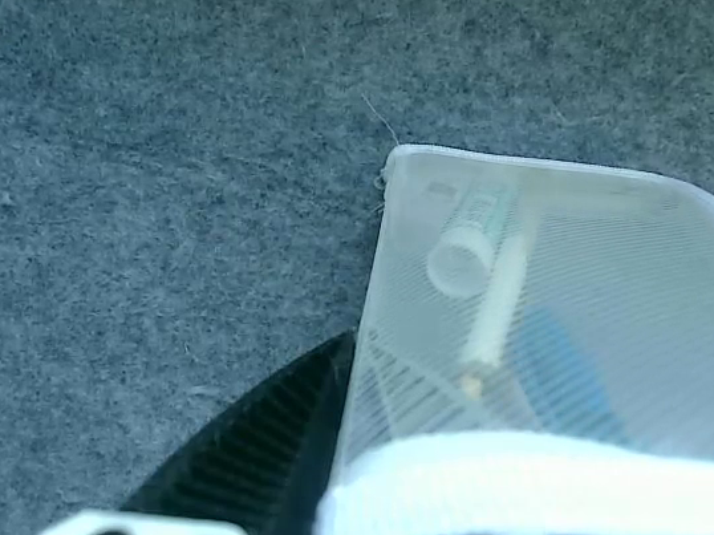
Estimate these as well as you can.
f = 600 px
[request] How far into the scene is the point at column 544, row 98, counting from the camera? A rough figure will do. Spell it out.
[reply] Two hundred forty millimetres.
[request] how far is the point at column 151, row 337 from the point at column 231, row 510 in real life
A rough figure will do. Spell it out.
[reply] One hundred eighty millimetres.
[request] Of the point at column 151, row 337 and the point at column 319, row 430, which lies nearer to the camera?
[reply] The point at column 319, row 430.
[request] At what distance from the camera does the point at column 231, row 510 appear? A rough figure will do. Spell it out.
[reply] Eighty-six millimetres.
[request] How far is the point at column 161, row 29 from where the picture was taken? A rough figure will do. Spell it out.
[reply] Two hundred forty-four millimetres.
